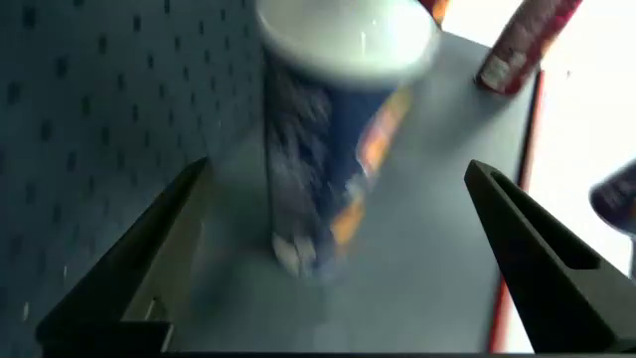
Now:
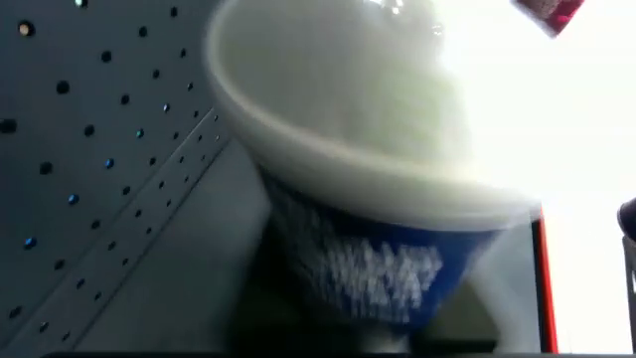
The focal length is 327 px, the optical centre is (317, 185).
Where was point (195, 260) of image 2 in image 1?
[239, 183]
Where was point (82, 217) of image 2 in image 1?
[173, 133]
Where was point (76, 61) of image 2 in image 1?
[184, 29]
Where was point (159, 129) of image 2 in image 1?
[224, 84]
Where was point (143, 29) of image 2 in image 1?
[223, 12]
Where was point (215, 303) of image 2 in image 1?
[250, 212]
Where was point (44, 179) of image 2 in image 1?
[158, 100]
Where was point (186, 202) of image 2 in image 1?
[236, 145]
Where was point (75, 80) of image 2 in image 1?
[182, 40]
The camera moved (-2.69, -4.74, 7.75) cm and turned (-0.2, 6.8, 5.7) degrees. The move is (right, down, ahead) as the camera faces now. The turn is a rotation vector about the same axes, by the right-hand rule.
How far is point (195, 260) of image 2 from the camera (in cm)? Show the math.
Match in image 1: (239, 183)
Lens distortion: small
Without the rotation = (239, 183) rotated by (0.2, -6.8, -5.7) degrees = (197, 192)
Shift in y = 192 − 260 = -68 px
Pixels from centre = 192 − 185 = 7 px
Depth = (focal length × move down − pixels from centre × move ahead) ÷ shift = (327 × (-4.74) − 7 × 7.75) ÷ (-68) = (-1549.98 − 54.25) ÷ (-68) = -1604.23 ÷ (-68) = 23.6 cm
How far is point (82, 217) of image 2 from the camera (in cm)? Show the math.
Match in image 1: (173, 133)
Lens distortion: small
Without the rotation = (173, 133) rotated by (0.2, -6.8, -5.7) degrees = (119, 146)
Shift in y = 146 − 217 = -71 px
Pixels from centre = 146 − 185 = -39 px
Depth = (focal length × move down − pixels from centre × move ahead) ÷ shift = (327 × (-4.74) − (-39) × 7.75) ÷ (-71) = (-1549.98 − (-302.25)) ÷ (-71) = -1247.73 ÷ (-71) = 17.6 cm
